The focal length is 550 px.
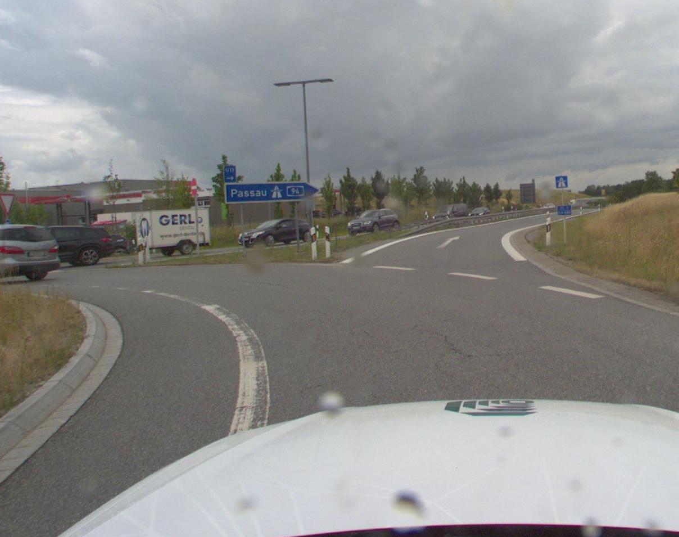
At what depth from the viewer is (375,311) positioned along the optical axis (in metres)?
8.11

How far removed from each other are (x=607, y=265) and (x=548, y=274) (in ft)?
5.02

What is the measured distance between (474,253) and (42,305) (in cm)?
1051

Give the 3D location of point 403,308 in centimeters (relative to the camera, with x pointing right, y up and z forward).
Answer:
(98, -58, 819)

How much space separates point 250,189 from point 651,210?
18819mm

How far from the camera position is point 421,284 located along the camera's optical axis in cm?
1045

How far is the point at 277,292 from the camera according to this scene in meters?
11.0

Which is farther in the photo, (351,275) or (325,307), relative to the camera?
(351,275)

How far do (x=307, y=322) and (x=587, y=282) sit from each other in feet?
16.0

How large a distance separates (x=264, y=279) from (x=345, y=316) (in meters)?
5.70

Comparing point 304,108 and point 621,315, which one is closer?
point 621,315

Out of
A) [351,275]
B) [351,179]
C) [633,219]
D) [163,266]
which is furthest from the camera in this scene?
[351,179]

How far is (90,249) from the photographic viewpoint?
2523 cm

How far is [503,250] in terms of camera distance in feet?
54.6

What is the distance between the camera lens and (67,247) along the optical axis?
707 inches

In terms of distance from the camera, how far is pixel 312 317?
8.06 metres

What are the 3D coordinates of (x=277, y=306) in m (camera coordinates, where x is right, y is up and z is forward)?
(-0.84, -0.55, 9.26)

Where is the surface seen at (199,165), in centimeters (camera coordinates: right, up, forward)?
(-485, 381, 2173)

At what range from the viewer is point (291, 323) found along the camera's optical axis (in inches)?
311

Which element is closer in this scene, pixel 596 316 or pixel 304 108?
pixel 596 316

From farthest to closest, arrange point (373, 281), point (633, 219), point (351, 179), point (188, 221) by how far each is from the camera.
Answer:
point (351, 179)
point (188, 221)
point (633, 219)
point (373, 281)

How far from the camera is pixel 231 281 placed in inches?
536

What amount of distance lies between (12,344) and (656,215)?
23792mm
